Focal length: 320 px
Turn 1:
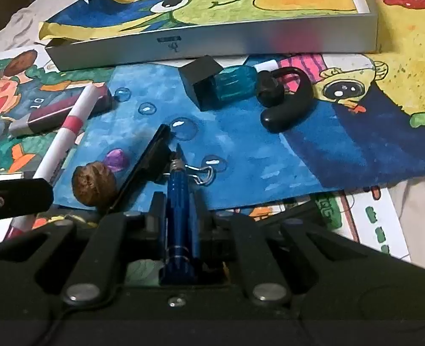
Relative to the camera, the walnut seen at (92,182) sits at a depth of 18.7 cm.
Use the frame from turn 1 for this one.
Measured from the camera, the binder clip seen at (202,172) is 20.6 cm away.
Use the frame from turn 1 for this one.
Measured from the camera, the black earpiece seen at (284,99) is 22.1 cm away.
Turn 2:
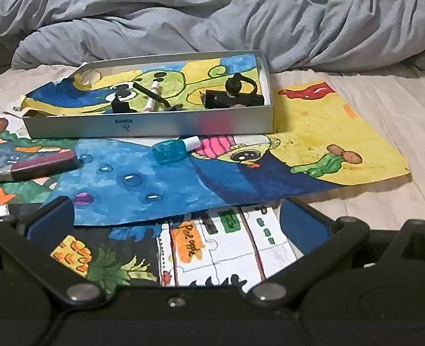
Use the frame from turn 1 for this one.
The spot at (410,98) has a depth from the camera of 20.0 cm.
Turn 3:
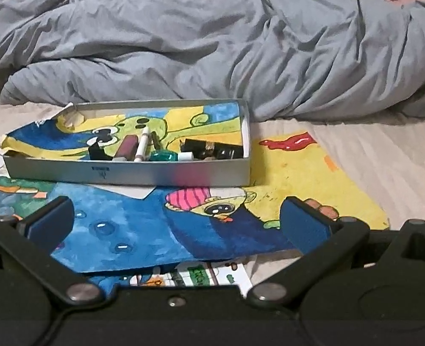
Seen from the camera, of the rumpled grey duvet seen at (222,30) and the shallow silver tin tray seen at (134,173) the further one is the rumpled grey duvet.
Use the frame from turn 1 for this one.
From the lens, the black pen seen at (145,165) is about 20.5 cm away.
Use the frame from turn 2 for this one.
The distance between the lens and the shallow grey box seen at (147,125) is 38.0 cm.
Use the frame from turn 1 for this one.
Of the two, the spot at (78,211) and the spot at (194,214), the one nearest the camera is the spot at (194,214).
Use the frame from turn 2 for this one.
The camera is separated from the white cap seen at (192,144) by 35.9 cm.
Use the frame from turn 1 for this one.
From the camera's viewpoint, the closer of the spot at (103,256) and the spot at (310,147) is the spot at (103,256).
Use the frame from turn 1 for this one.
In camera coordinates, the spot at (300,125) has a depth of 21.0 cm.
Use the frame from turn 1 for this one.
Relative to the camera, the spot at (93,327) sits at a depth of 4.8 cm.
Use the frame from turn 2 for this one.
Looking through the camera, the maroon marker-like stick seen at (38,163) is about 32.9 cm away.
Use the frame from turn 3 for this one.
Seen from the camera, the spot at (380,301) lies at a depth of 5.4 cm.
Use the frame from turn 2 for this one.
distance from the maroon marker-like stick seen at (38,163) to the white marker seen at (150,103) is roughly 19.0 cm
